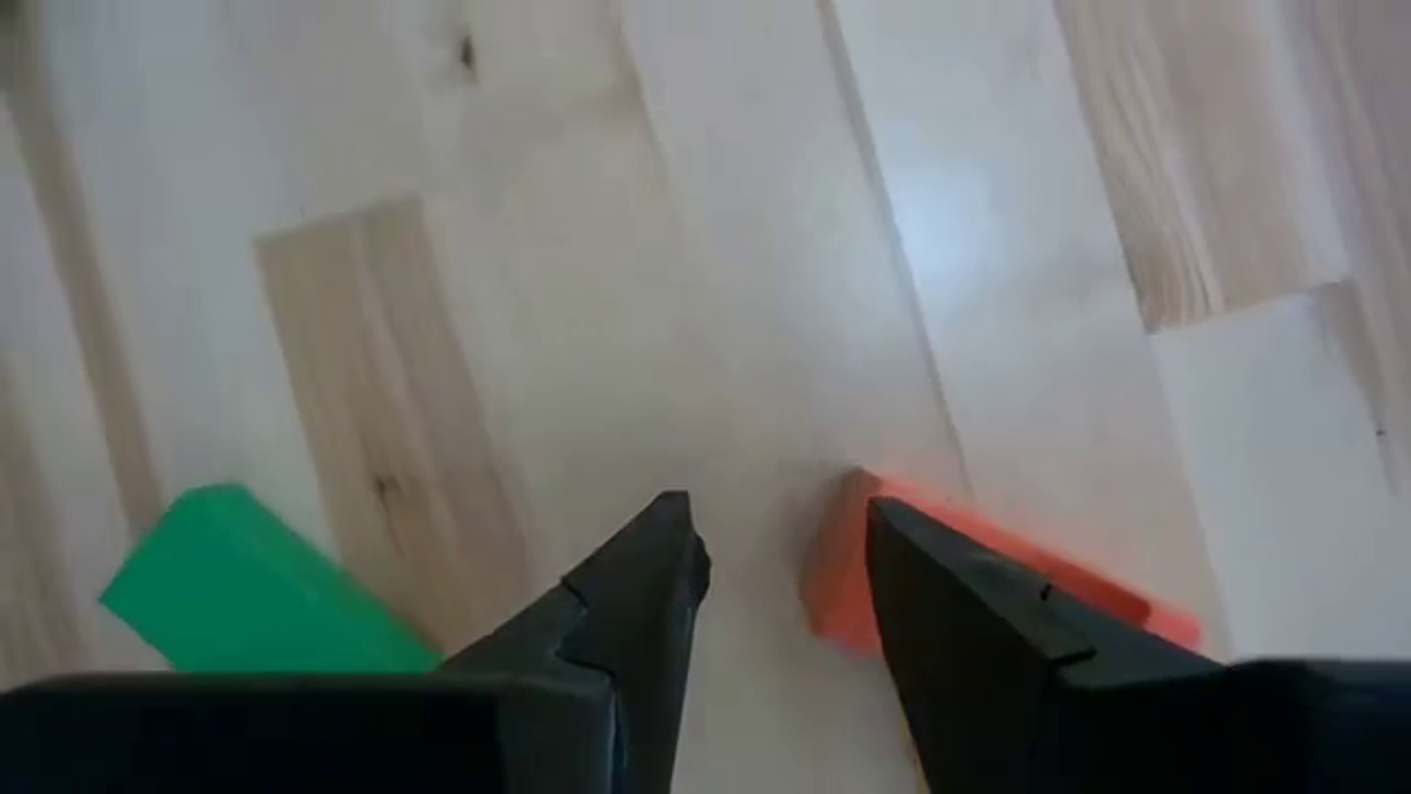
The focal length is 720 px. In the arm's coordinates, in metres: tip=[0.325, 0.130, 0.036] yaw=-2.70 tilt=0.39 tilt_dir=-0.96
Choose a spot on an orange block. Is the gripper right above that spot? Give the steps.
Orange block: pixel (834, 587)
Where the gripper would land: (780, 497)
Error right in the image ≈ 0.011 m
Error up in the image ≈ -0.017 m
Image right, in the arm's axes = (cos(yaw), sin(yaw)) = (cos(-2.70), sin(-2.70)) = (-0.904, -0.427)
Image up, in the arm's axes = (-sin(yaw), cos(yaw)) = (0.427, -0.904)
Move = error right × image right + error up × image up = 0.011 × (-0.904, -0.427) + (-0.017) × (0.427, -0.904) = (-0.017, 0.011) m
New position = tip + move = (0.325, 0.130) + (-0.017, 0.011) = (0.308, 0.141) m
Distance to move = √((-0.017)² + 0.011²) = 0.02025 m
Lined up (within 0.02 m)? 0.02025 ≥ 0.02, so no
